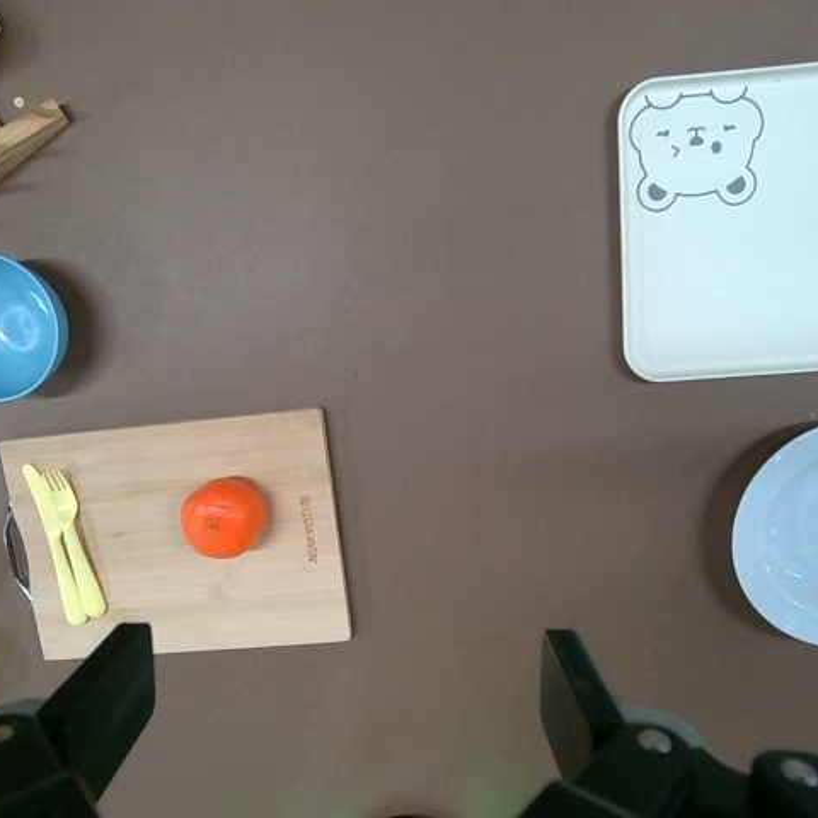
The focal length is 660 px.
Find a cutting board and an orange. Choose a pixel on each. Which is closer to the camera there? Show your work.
Cutting board: pixel (280, 595), depth ~ 66.6 cm
Orange: pixel (224, 515), depth ~ 59.3 cm
Compare the depths: 59.3 < 66.6
Closer: orange
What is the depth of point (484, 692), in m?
0.68
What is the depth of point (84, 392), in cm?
65.8
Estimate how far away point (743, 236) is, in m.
0.59
